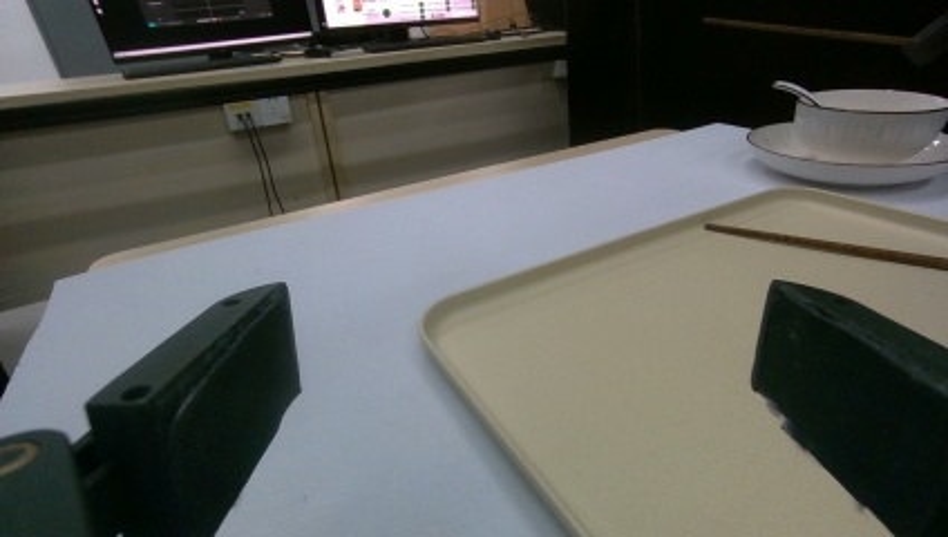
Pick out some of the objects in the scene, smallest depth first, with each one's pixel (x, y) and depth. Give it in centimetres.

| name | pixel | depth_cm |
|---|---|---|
| beige tray | [615, 377] | 25.0 |
| brown wooden chopstick | [940, 262] | 31.8 |
| white bowl | [868, 126] | 43.2 |
| spoon | [785, 86] | 49.2 |
| white plate | [779, 148] | 52.4 |
| white power outlet | [262, 112] | 137.9 |

